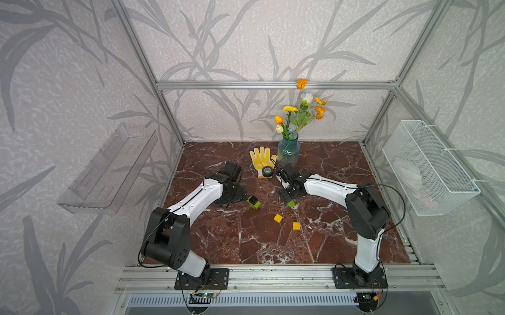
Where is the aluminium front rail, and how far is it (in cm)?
(244, 279), 76.5 cm
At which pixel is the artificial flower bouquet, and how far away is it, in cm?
(297, 119), 96.8 cm
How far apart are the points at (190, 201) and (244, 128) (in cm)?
75.9
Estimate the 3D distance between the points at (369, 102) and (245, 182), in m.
0.816
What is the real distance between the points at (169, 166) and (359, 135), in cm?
119.4
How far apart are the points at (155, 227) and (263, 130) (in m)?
0.871
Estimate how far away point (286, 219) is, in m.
0.913
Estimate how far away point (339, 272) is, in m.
0.762
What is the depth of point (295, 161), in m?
1.122
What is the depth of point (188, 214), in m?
0.472
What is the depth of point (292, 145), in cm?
103.2
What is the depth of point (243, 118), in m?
1.147
